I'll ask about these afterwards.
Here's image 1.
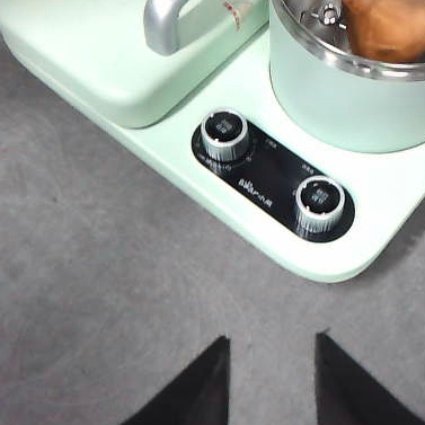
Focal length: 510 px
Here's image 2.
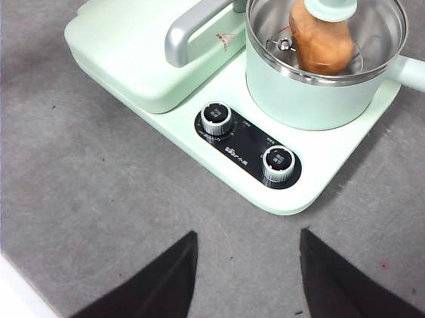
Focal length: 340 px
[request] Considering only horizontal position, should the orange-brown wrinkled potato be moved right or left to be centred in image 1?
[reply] left
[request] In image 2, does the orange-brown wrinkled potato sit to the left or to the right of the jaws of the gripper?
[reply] right
